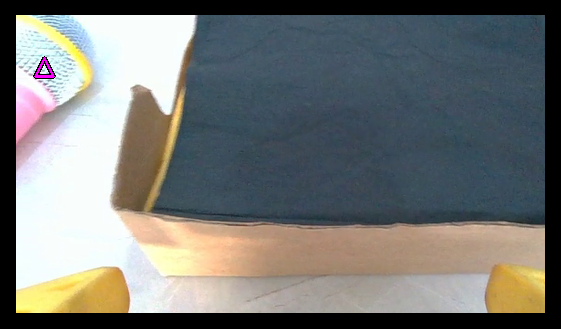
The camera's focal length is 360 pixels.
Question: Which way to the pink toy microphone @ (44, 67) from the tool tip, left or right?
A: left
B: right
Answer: A: left

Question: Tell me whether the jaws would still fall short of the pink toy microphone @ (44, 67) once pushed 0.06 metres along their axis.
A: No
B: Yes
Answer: B: Yes

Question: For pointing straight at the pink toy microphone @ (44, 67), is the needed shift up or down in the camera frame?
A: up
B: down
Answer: A: up

